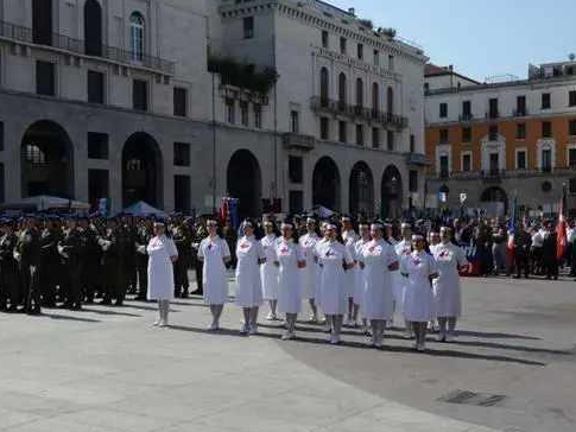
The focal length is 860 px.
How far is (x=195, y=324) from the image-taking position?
52.5 feet

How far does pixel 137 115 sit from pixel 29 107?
7.18m

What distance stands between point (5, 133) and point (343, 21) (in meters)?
31.9

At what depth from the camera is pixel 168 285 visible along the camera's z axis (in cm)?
1570

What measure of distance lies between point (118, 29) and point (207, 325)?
3289 cm

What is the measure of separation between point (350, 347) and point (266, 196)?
4210cm

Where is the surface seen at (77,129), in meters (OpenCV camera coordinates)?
(-10.38, -4.24, 42.75)

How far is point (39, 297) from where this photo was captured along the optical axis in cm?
1788

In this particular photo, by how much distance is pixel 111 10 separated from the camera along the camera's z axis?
4518 centimetres

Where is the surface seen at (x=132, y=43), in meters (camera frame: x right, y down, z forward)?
(-8.40, -9.31, 46.86)

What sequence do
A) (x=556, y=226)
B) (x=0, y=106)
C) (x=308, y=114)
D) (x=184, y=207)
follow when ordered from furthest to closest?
(x=308, y=114), (x=184, y=207), (x=0, y=106), (x=556, y=226)

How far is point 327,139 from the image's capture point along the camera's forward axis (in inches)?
2472

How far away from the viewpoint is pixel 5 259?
18.3 metres

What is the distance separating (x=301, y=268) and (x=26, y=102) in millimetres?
28715

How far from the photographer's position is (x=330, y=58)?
2470 inches

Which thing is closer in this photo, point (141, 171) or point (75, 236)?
point (75, 236)

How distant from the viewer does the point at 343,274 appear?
559 inches

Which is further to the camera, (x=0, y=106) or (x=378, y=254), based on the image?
(x=0, y=106)

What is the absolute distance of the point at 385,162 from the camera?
2763 inches

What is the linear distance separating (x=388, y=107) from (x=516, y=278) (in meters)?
43.2

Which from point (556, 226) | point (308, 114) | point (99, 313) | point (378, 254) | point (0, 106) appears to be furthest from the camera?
point (308, 114)

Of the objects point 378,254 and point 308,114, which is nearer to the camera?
point 378,254

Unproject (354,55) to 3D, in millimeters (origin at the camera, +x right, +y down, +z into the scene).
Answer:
(5093, -12287, 66102)
